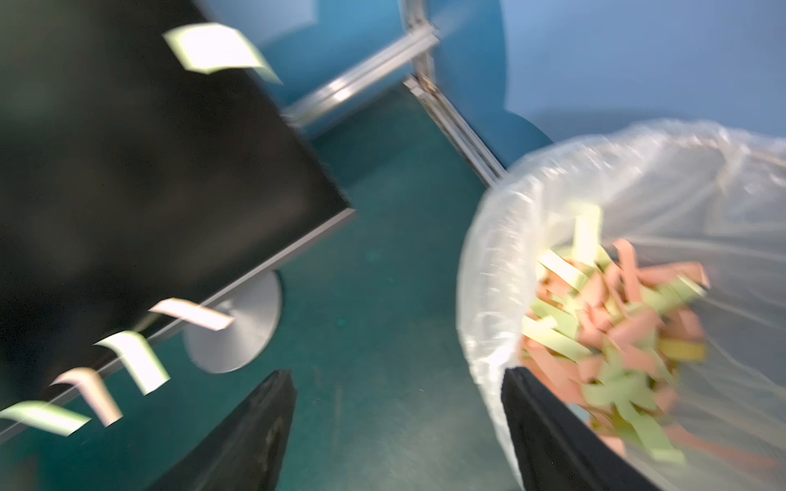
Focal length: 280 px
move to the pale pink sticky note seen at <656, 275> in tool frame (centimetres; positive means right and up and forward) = 27, -8, 18
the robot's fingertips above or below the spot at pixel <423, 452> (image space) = above
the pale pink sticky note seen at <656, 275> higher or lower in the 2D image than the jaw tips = higher
